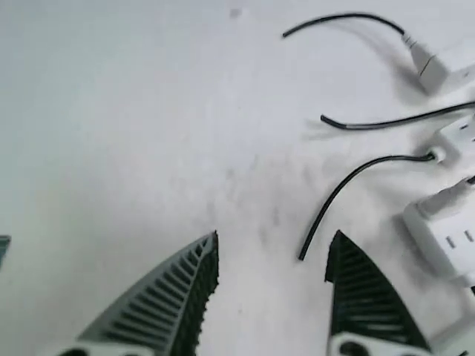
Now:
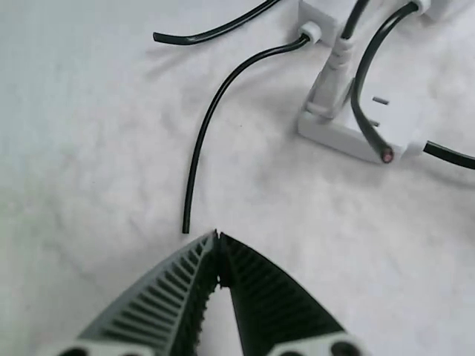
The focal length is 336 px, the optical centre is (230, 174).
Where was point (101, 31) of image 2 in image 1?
[279, 94]
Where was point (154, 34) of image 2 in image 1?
[322, 116]
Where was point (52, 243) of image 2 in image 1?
[201, 226]
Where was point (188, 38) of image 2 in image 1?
[343, 125]
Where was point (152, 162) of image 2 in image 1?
[288, 200]
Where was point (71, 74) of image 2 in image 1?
[249, 115]
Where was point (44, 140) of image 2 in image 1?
[215, 153]
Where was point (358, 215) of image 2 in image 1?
[431, 300]
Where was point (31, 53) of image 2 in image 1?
[224, 89]
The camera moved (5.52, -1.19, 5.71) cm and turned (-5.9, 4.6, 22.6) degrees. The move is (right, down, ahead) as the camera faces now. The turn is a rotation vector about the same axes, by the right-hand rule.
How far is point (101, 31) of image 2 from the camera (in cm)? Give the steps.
Match in image 1: (279, 94)
Lens distortion: small
Corrected for the turn = (279, 94) rotated by (5.9, -4.6, -22.6) degrees = (211, 50)
Parallax in x = 211 - 101 = 110 px
Pixels from centre = 211 - 230 = -19 px
Depth = (focal length * move right - pixels from centre * move ahead) / parallax = (336 * 5.52 - (-19) * 5.71) / 110 = (1854.72 - (-108.49)) / 110 = 1963.21 / 110 = 17.8 cm
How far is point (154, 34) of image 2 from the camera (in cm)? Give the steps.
Match in image 1: (322, 116)
Lens distortion: small
Corrected for the turn = (322, 116) rotated by (5.9, -4.6, -22.6) degrees = (260, 55)
Parallax in x = 260 - 154 = 106 px
Pixels from centre = 260 - 230 = 30 px
Depth = (focal length * move right - pixels from centre * move ahead) / parallax = (336 * 5.52 - 30 * 5.71) / 106 = (1854.72 - 171.3) / 106 = 1683.42 / 106 = 15.9 cm
